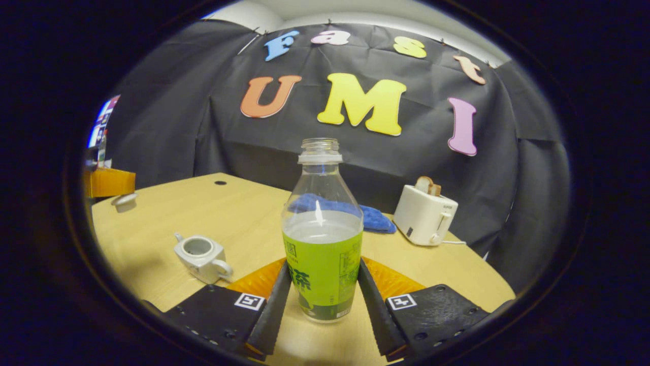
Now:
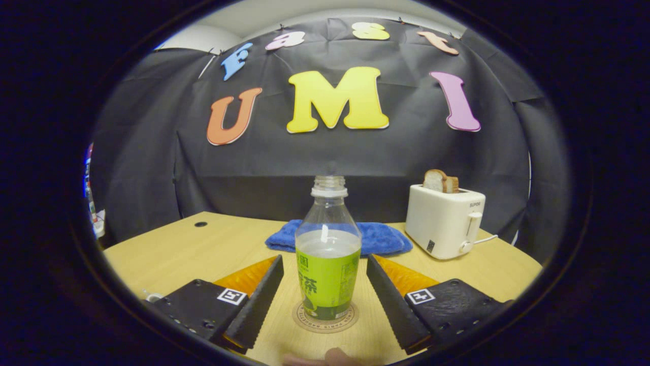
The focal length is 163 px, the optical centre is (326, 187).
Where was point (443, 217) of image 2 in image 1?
[422, 211]
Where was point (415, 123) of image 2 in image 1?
[422, 137]
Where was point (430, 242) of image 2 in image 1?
[410, 228]
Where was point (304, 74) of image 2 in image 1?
[342, 75]
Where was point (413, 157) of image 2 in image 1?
[412, 163]
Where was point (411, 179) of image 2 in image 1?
[406, 180]
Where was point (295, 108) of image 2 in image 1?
[328, 102]
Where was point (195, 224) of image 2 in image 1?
[215, 182]
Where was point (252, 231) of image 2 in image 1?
[268, 195]
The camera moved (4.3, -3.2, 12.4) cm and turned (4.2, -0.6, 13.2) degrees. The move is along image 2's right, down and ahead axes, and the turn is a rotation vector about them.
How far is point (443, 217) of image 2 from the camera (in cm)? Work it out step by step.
In image 1: (422, 211)
Lens distortion: too large to triangulate
Depth by eye ≈ 26.5 cm
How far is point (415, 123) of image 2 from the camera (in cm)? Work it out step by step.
In image 1: (422, 137)
Lens distortion: too large to triangulate
Depth by eye ≈ 44.4 cm
